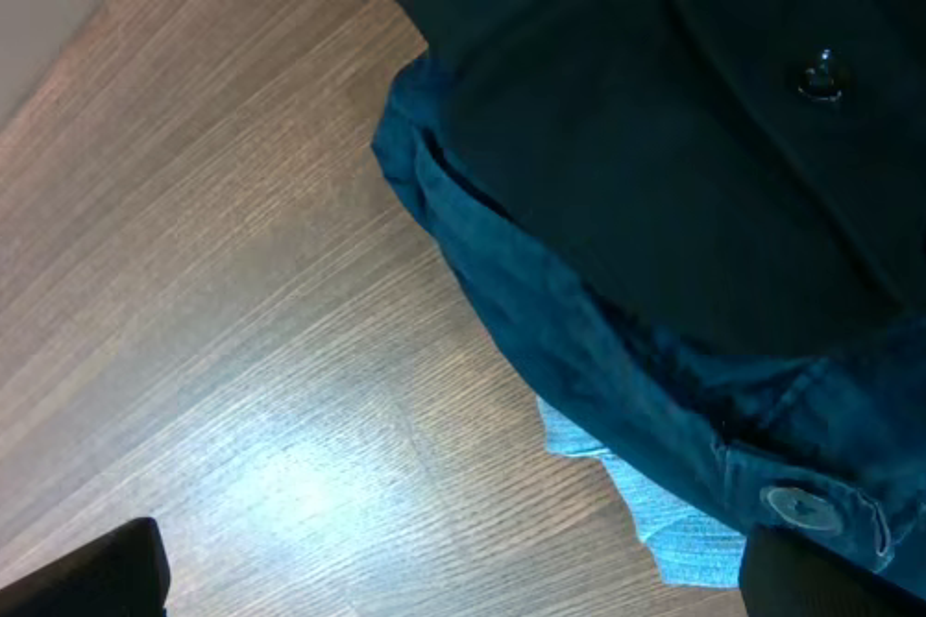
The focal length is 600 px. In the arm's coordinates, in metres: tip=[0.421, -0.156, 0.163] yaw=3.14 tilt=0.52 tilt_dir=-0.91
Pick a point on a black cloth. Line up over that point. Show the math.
Black cloth: pixel (738, 202)
Where the gripper would land: (579, 428)
Offset right in the image ≈ 0.043 m
Offset up in the image ≈ 0.062 m
Image right, in the arm's axes = (cos(yaw), sin(yaw)) = (cos(3.14), sin(3.14)) = (-1.000, 0.002)
Image up, in the arm's axes = (-sin(yaw), cos(yaw)) = (-0.002, -1.000)
Move = offset right × image right + offset up × image up = 0.043 × (-1.000, 0.002) + 0.062 × (-0.002, -1.000) = (-0.043, -0.062) m
Target = tip + move = (0.421, -0.156) + (-0.043, -0.062) = (0.378, -0.218) m
Length of the move = √((-0.043)² + (-0.062)²) = 0.075 m
Lined up before moving (within 0.02 m)? 0.075 ≥ 0.02, so no
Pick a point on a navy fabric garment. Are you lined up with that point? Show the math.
Navy fabric garment: pixel (882, 444)
Where the gripper would land: (579, 428)
Offset right in the image ≈ 0.073 m
Offset up in the image ≈ 0.010 m (as if seen from straight overhead; perspective puts the point's pixel below the landing spot)
Image right, in the arm's axes = (cos(yaw), sin(yaw)) = (cos(3.14), sin(3.14)) = (-1.000, 0.002)
Image up, in the arm's axes = (-sin(yaw), cos(yaw)) = (-0.002, -1.000)
Move = offset right × image right + offset up × image up = 0.073 × (-1.000, 0.002) + 0.010 × (-0.002, -1.000) = (-0.073, -0.010) m
Target = tip + move = (0.421, -0.156) + (-0.073, -0.010) = (0.348, -0.166) m
Length of the move = √((-0.073)² + (-0.010)²) = 0.074 m
Lined up (within 0.02 m)? 0.074 ≥ 0.02, so no
